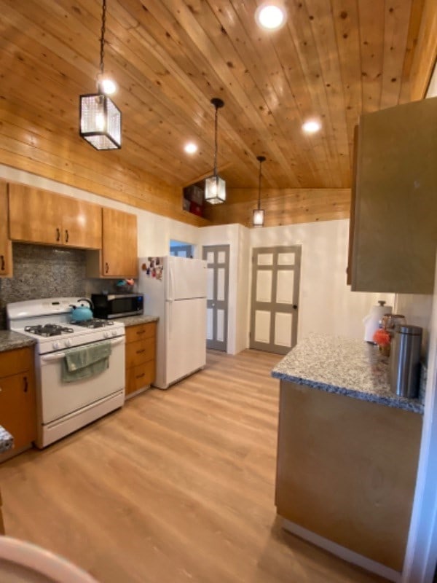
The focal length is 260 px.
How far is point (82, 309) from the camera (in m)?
2.723
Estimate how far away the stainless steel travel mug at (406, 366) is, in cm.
113.5
